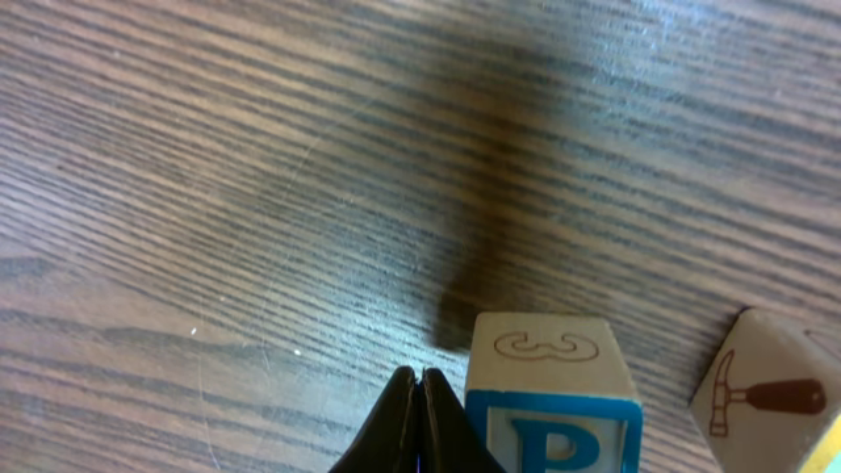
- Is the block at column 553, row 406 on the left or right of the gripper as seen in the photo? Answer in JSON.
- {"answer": "right"}
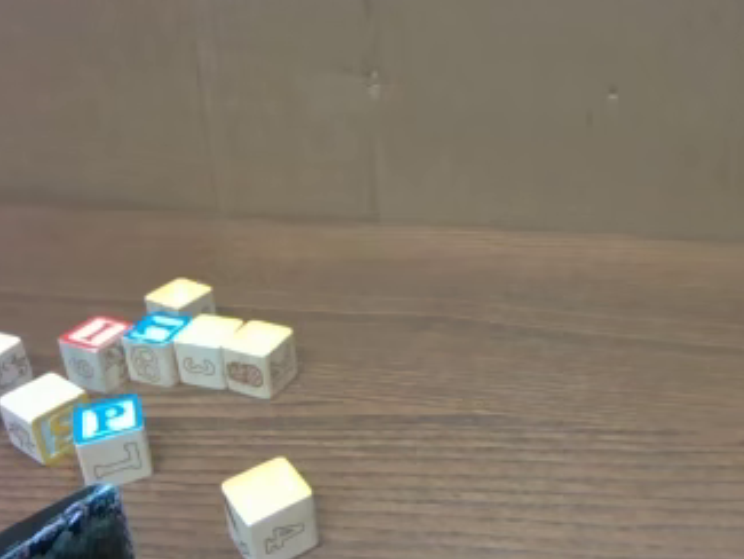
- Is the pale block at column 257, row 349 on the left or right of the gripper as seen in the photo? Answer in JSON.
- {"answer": "left"}
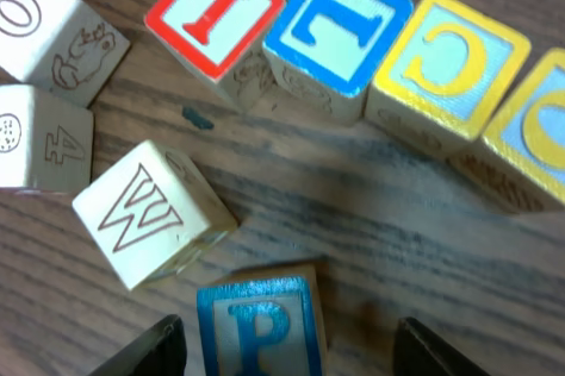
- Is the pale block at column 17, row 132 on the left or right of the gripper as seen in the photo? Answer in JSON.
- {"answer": "left"}
